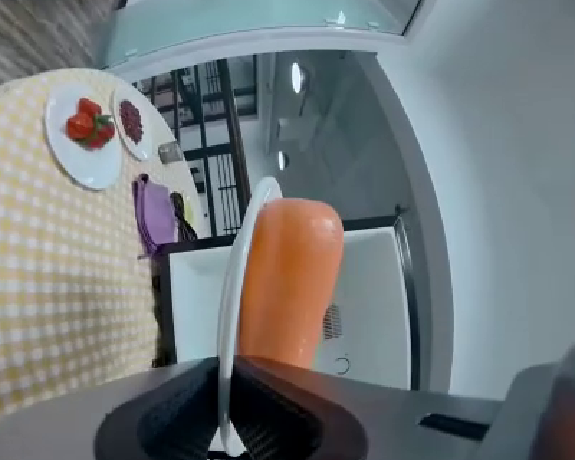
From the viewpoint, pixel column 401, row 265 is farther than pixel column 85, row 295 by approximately 20 cm.
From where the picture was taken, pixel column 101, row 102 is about 22 cm away.
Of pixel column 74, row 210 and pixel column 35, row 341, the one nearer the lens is pixel column 35, row 341.
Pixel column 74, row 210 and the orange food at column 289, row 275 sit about 24 cm from each other.
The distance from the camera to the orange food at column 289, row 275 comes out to 10 cm.
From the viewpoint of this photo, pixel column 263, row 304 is 9 cm away.
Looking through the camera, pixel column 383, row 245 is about 39 cm away.
